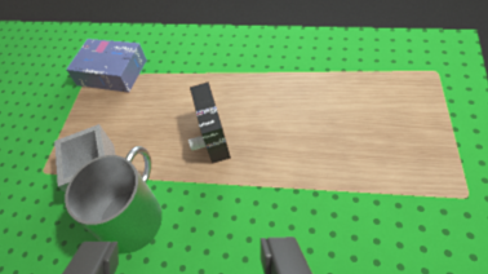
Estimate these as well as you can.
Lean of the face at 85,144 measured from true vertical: 0 degrees
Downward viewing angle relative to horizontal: 55 degrees
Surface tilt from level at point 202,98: 0 degrees
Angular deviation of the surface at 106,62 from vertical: 90 degrees
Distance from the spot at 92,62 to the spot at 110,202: 0.26 m
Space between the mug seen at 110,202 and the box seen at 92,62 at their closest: 0.17 m
